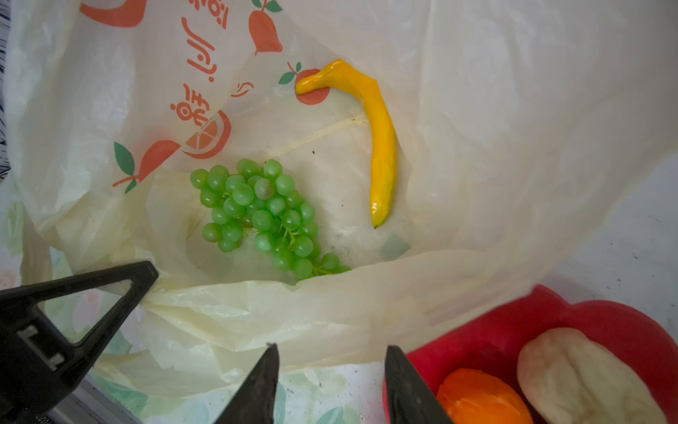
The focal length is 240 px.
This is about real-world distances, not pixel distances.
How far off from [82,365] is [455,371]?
27.3cm

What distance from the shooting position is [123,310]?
17.0 cm

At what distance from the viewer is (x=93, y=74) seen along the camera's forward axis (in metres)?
0.123

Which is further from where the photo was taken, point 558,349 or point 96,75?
point 558,349

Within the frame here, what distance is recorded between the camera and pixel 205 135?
0.964 ft

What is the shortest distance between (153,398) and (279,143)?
28.7 centimetres

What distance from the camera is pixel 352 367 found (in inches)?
9.11

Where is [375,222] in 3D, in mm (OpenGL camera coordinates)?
(43, 1, -237)

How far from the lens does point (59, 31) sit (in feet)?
0.350

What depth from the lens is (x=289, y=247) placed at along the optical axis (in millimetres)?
226

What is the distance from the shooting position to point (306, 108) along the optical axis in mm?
290

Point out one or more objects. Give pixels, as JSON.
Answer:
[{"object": "plastic bag", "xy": [514, 110]}]

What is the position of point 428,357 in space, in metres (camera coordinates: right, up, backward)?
(0.084, -0.109, -0.208)

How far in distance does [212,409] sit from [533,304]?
30.5cm

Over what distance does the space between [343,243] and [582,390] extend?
0.654ft

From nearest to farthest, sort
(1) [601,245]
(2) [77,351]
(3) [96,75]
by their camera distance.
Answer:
(3) [96,75]
(2) [77,351]
(1) [601,245]

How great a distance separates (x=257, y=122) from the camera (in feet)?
0.959

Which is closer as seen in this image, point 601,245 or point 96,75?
point 96,75
